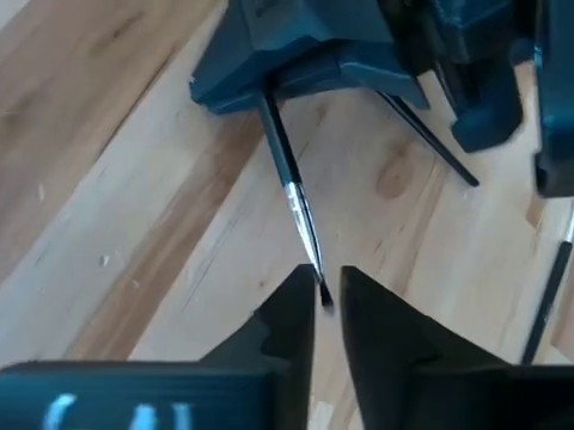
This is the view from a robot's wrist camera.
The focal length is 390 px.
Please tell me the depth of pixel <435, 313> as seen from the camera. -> About 0.20 m.
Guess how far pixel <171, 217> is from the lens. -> About 0.14 m.
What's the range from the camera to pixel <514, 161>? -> About 0.23 m.
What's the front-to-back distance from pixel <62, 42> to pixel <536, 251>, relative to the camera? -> About 0.11 m.
